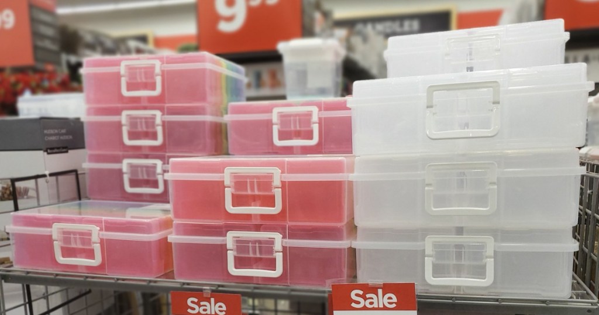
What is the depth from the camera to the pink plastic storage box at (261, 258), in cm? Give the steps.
Opposite edges: (172, 253), (355, 256)
True size across the view ~ 34.3 cm
Size in the image = sqrt((355 - 172)**2 + (256 - 253)**2) = 183 px
Focal length ~ 420 px
Distance = focal length * true size / size in the image = 420 * 34.3 / 183 = 78.7 cm
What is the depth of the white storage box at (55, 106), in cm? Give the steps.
Opposite edges: (16, 105), (85, 105)
True size across the view ~ 28.2 cm
Size in the image = 85 - 16 = 69 px
Distance = focal length * true size / size in the image = 420 * 28.2 / 69 = 171.7 cm
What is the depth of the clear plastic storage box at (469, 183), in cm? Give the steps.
Opposite edges: (353, 187), (579, 187)
True size across the view ~ 37.1 cm
Size in the image = 579 - 353 = 226 px
Distance = focal length * true size / size in the image = 420 * 37.1 / 226 = 68.9 cm
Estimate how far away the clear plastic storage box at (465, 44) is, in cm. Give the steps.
Opposite edges: (384, 58), (567, 41)
True size across the view ~ 36.4 cm
Size in the image = sqrt((567 - 384)**2 + (58 - 41)**2) = 184 px
Distance = focal length * true size / size in the image = 420 * 36.4 / 184 = 83.1 cm
